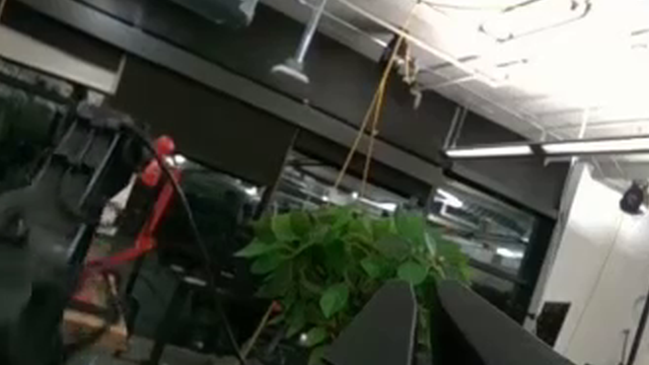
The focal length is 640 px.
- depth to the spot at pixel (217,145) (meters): 5.3
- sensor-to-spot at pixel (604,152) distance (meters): 4.8
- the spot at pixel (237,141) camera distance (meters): 5.3
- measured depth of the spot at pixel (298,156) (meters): 5.4
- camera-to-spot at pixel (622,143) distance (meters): 4.6
